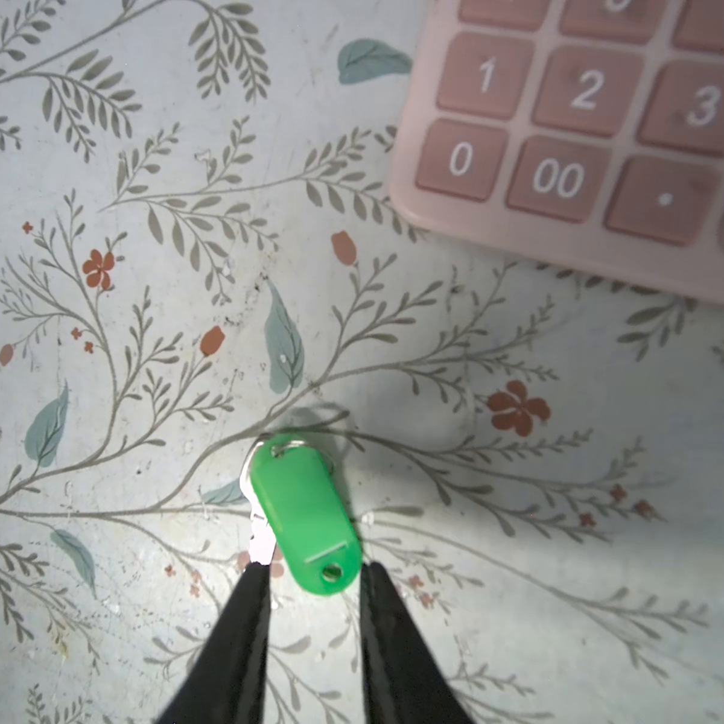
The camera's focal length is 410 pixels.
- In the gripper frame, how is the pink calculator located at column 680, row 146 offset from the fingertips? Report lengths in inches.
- Move the gripper 3.1 inches to the right, 3.4 inches up and 1.2 inches forward.
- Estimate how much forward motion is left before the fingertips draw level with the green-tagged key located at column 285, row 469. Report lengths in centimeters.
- 3.0 centimeters forward.
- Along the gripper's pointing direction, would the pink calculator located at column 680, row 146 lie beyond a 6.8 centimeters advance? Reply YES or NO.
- NO
